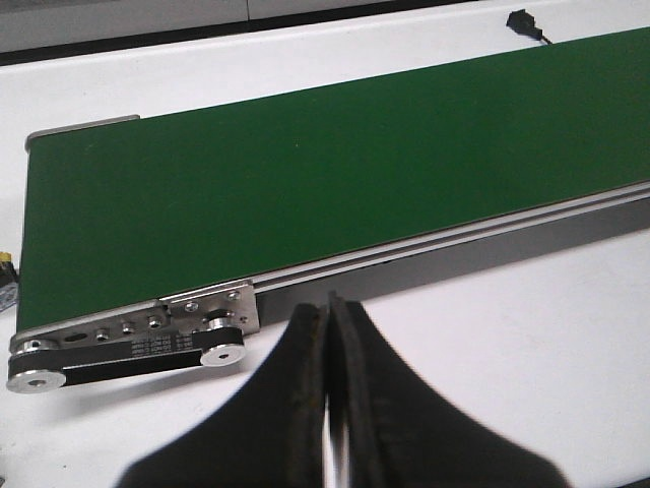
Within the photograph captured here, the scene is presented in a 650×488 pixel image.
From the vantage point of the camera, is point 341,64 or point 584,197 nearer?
point 584,197

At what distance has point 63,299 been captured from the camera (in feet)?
0.932

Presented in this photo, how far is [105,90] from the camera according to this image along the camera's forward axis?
1.608 feet

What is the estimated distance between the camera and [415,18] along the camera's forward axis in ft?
1.873

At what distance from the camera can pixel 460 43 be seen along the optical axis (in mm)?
546

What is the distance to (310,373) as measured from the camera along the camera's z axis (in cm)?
8.6

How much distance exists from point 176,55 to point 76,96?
4.21 inches

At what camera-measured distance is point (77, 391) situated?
32.3 centimetres

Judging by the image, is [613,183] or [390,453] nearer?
[390,453]

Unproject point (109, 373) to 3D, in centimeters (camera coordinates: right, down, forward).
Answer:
(-12.4, 8.7, 28.8)

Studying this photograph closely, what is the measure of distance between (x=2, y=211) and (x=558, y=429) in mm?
439

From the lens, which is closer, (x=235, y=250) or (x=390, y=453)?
(x=390, y=453)

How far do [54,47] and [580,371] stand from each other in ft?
1.845

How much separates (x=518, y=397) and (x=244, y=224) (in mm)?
210

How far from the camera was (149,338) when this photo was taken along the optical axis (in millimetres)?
287

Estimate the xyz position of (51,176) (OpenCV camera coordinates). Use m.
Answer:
(-0.184, -0.030, 0.336)

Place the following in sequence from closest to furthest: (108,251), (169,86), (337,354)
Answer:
(337,354), (108,251), (169,86)

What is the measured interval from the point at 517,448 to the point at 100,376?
279mm

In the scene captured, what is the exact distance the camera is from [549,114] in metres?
0.378

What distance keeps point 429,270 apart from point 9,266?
0.973 ft

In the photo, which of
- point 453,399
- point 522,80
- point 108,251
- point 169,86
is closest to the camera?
point 108,251

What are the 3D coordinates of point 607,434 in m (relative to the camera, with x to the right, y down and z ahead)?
(0.177, 0.133, 0.314)

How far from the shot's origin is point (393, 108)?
37.9 centimetres
